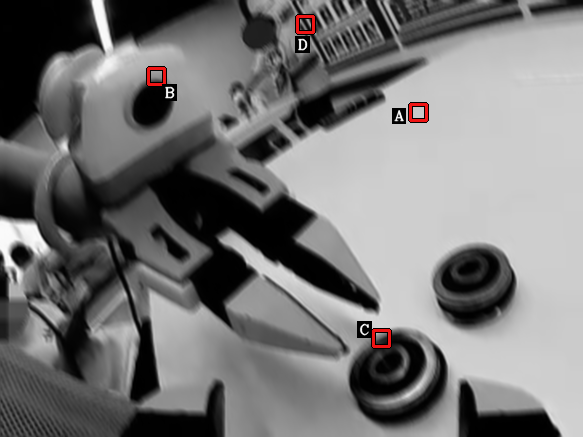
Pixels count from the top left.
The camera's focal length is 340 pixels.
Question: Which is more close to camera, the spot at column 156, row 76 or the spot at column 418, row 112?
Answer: The spot at column 156, row 76

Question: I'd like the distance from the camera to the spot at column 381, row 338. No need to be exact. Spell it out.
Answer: Six inches

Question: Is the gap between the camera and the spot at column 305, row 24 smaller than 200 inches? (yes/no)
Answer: Yes

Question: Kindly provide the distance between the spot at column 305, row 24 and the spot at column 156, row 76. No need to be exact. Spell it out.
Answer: One hundred fifty inches

